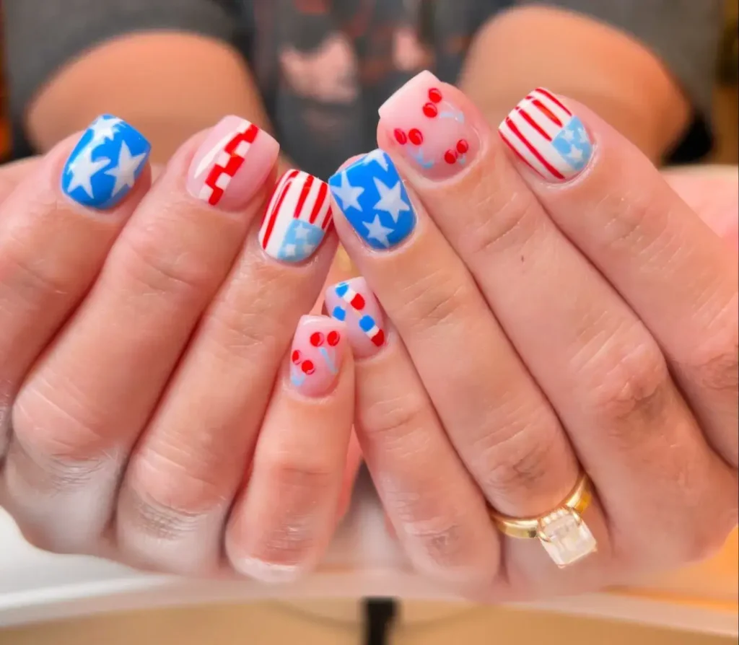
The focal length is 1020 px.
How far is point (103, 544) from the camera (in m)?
0.177
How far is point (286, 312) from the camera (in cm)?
15.8
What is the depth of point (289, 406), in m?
0.159
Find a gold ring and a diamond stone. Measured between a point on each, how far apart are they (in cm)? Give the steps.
Gold ring: at (557, 527), depth ≈ 16.9 cm
Diamond stone: at (566, 537), depth ≈ 16.9 cm
Difference across the image ≈ 0.2 cm
Depth difference = 16.9 − 16.9 = 0.0 cm
Total distance = √(difference across the image² + depth difference²) = √(0.2² + 0.0²) = 0.2 cm
